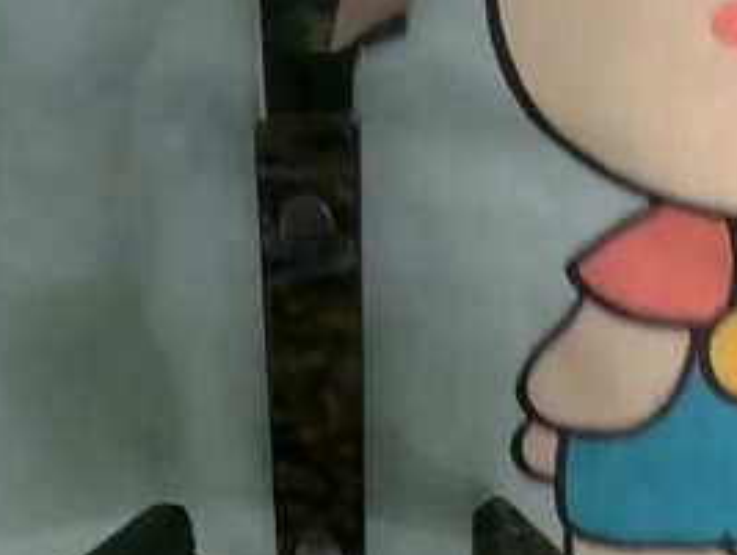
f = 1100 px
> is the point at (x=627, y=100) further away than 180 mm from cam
No
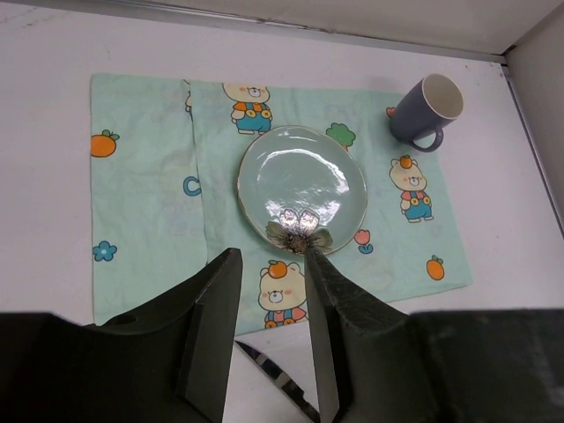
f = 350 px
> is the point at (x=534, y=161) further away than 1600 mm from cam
No
